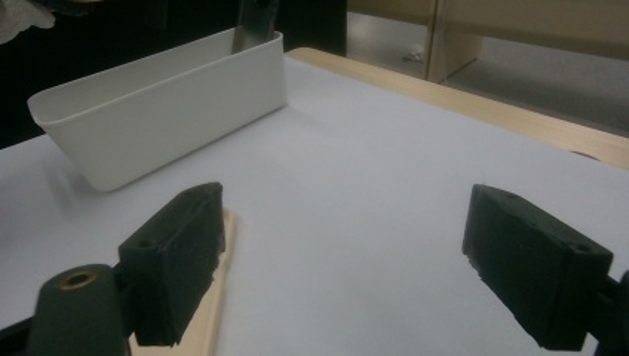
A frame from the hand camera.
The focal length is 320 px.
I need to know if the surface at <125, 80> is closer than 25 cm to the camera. No
